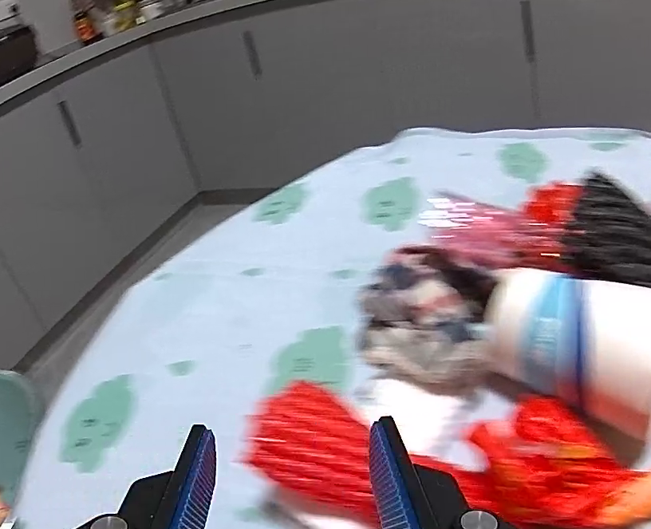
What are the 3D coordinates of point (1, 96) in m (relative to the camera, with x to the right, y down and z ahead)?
(-0.863, -0.482, 1.075)

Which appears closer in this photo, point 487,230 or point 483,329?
point 483,329

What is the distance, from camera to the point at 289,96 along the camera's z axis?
59.42 inches

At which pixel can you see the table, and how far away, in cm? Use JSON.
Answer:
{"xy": [214, 299], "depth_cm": 32.0}

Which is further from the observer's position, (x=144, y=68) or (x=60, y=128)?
(x=144, y=68)

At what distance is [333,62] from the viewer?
1387 mm

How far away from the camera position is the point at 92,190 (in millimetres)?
1427

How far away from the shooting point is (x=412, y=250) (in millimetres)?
253

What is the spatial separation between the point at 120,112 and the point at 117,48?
229 millimetres

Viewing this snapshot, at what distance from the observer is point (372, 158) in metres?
0.455

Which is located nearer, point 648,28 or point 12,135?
point 648,28

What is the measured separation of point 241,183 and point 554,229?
5.418 ft

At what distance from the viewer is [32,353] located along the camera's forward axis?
1.251 m

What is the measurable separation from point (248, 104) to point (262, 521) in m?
1.562

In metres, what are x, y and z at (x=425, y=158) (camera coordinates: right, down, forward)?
(0.090, -0.096, 0.430)

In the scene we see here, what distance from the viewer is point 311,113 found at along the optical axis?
152.0 centimetres

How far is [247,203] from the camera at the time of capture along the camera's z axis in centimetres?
184.8

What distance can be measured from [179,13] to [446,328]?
1.594 metres
